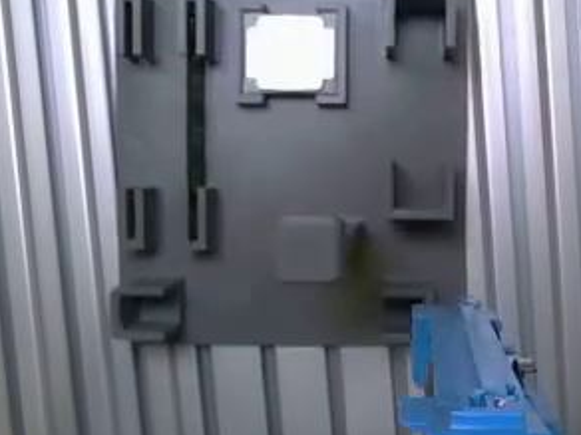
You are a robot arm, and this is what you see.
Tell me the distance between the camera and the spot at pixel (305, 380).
18.7 in
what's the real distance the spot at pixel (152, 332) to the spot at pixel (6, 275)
4.4 in
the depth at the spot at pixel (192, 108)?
18.5 in
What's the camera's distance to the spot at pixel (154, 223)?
18.6 in
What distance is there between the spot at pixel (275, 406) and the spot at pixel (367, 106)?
7.4 in
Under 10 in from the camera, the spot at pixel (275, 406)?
No
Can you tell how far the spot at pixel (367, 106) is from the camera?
18.2 in
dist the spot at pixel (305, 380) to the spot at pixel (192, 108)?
6.8 in
